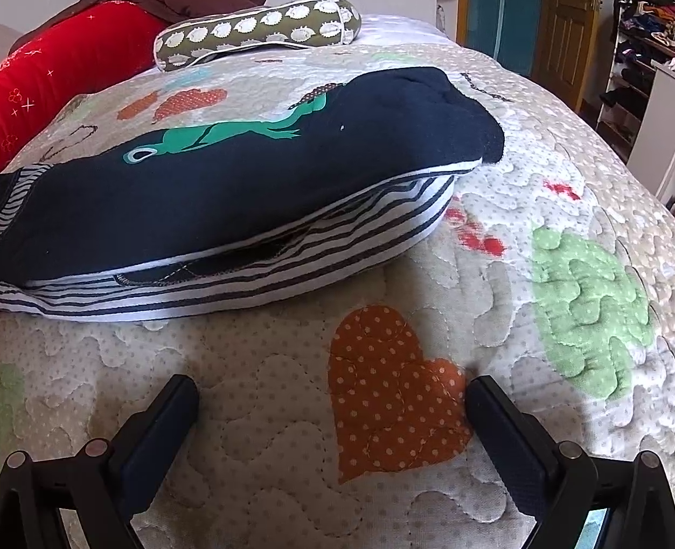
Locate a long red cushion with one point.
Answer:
(29, 84)

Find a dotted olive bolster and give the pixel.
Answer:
(261, 27)

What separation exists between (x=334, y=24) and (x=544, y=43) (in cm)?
275.1

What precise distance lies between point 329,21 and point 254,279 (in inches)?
18.87

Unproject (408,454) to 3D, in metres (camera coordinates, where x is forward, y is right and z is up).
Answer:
(0.085, 0.021, -0.052)

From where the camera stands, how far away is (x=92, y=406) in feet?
0.305

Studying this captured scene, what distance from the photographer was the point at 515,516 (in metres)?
0.068

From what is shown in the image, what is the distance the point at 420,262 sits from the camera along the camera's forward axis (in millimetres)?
129

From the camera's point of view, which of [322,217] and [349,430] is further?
[322,217]

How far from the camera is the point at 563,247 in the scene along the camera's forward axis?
13.0cm

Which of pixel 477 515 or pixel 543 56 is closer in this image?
pixel 477 515

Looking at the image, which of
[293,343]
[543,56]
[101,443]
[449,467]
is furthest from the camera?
[543,56]

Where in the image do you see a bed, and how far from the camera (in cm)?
(606,192), 15.8 cm

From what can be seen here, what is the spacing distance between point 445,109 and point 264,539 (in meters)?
0.180

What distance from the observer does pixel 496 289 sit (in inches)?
4.71

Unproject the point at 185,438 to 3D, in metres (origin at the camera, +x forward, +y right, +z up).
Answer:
(0.084, -0.046, -0.049)

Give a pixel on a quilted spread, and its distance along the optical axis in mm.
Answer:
[390,532], 70 mm

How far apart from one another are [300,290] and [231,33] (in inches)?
20.52

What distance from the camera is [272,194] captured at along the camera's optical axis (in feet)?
0.417

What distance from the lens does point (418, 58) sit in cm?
31.9

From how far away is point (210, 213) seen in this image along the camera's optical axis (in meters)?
0.123
